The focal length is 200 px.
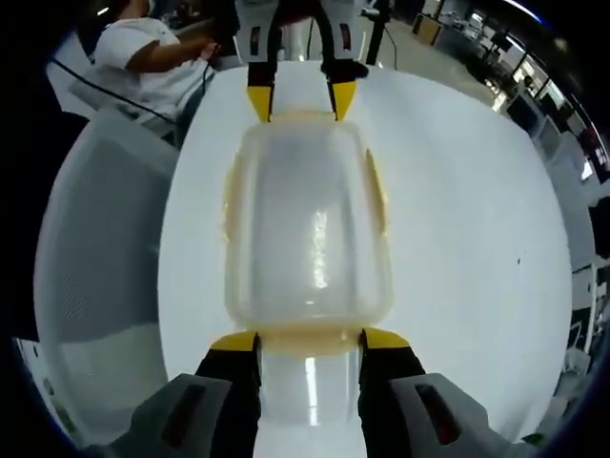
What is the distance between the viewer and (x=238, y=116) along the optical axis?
0.28 meters

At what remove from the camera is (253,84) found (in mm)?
135

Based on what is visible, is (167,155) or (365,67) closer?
(167,155)

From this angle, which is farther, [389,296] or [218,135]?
[218,135]

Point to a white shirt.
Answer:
(120, 44)

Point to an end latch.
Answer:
(310, 335)

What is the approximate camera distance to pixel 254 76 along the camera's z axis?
12.9 centimetres

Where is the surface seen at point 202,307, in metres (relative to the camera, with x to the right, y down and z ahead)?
(-0.124, 0.086, 0.201)

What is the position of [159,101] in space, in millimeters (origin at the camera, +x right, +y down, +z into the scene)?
(-498, -443, 421)

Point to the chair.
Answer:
[95, 267]

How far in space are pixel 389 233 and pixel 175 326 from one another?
290mm

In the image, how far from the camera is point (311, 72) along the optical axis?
12.89 inches

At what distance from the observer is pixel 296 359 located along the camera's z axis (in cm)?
19.0

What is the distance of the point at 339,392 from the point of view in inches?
6.99

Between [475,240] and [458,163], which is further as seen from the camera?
[458,163]

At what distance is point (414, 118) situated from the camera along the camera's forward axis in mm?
295

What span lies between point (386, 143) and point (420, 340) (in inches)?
10.98

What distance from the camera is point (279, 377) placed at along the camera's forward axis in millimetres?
183

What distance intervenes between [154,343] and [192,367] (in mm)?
77

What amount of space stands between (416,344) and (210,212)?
0.30 meters
